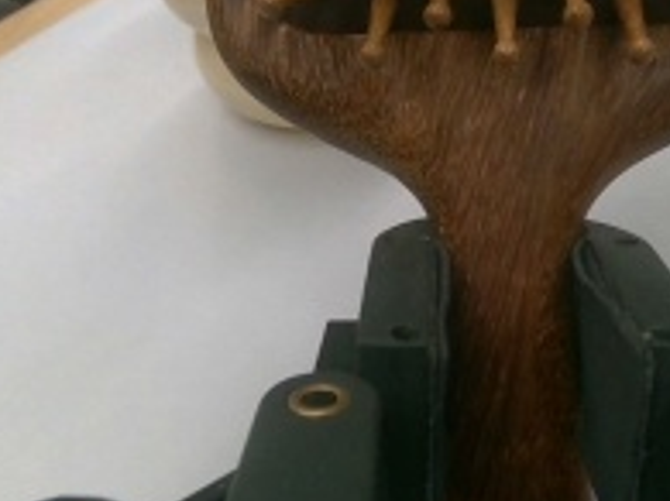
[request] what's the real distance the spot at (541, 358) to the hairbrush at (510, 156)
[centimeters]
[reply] 2.4
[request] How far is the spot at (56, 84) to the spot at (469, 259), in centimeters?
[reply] 28.5
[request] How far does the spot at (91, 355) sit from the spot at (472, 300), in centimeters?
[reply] 15.4
